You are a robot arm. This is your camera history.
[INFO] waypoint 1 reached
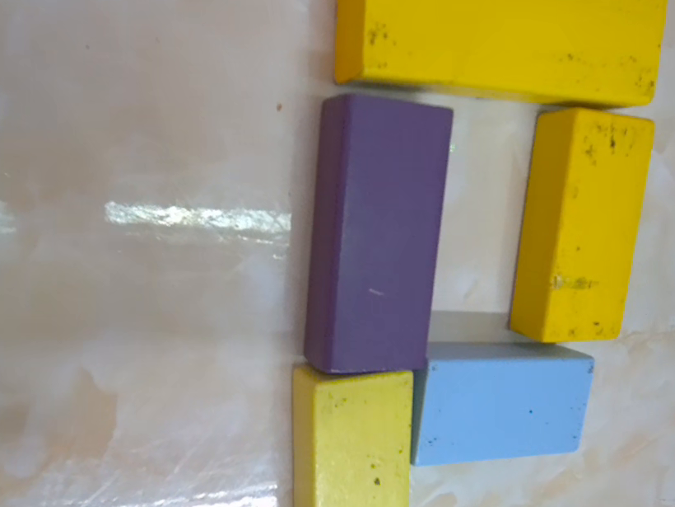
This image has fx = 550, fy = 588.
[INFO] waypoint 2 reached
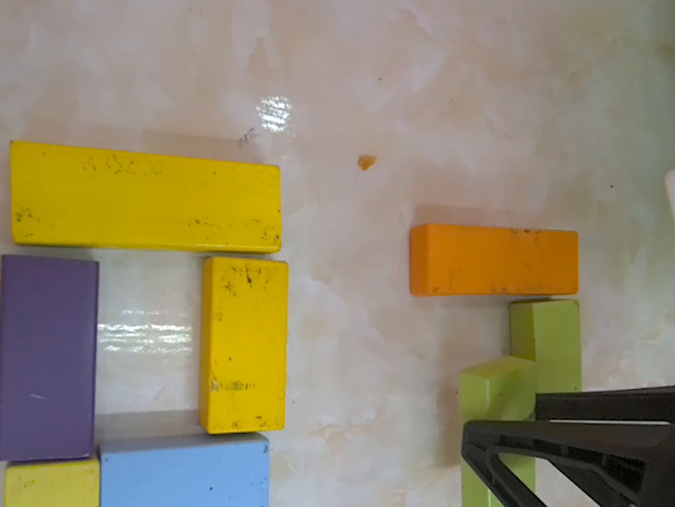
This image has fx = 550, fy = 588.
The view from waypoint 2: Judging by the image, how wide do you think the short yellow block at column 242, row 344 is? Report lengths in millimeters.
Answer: 32mm.
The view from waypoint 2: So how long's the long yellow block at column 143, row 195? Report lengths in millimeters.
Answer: 89mm.
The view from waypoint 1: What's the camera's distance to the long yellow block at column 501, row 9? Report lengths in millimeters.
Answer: 129mm.
